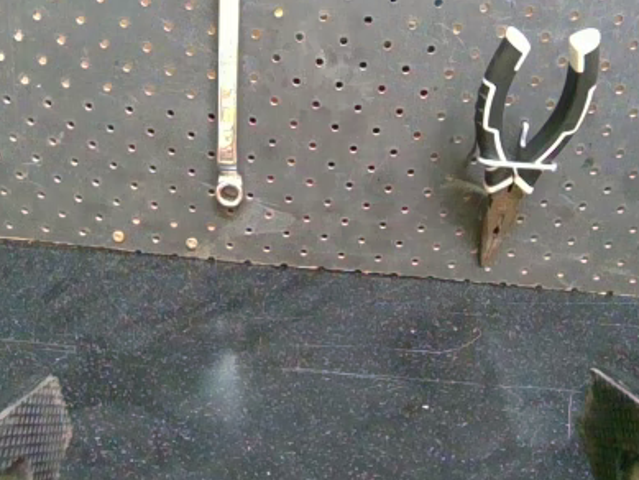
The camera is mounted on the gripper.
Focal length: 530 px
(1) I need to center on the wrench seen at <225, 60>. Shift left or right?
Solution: left
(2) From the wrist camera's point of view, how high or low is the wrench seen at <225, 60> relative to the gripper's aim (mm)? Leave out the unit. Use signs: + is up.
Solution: 13
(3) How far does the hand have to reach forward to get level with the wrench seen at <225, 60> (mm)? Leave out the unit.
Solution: 243
